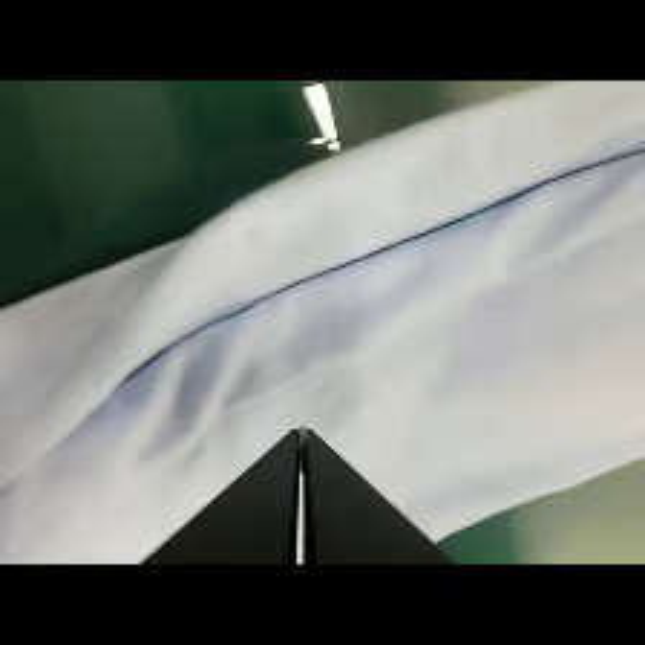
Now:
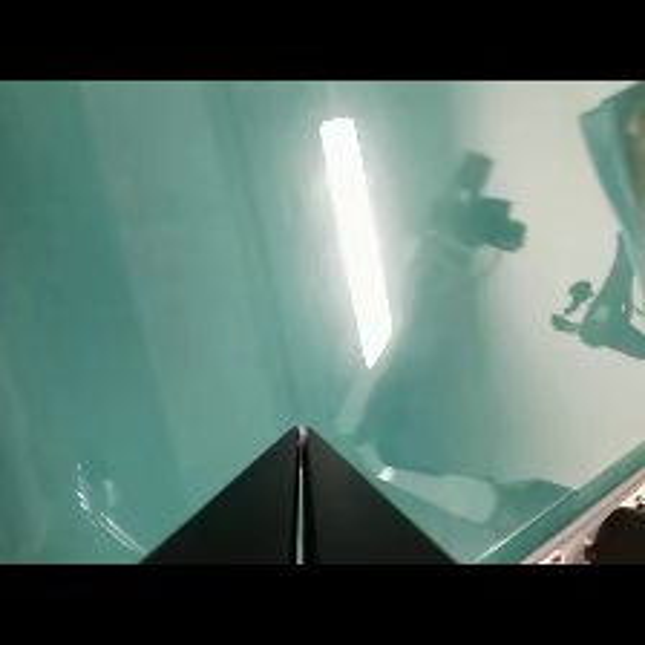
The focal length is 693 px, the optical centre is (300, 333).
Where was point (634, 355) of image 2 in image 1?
out of view
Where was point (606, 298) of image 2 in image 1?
out of view
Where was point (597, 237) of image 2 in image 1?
out of view
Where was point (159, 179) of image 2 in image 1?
out of view
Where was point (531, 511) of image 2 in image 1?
out of view
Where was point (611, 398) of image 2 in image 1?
out of view
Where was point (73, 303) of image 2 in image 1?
out of view
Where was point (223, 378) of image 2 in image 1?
out of view
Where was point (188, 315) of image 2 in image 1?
out of view
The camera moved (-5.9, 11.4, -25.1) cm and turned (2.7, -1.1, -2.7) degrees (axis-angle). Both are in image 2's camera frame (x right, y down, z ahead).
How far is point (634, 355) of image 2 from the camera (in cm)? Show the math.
In image 1: out of view, so can't triangulate
Depth by eye ≈ 74.0 cm
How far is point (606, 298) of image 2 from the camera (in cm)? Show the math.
In image 1: out of view, so can't triangulate
Depth by eye ≈ 69.8 cm
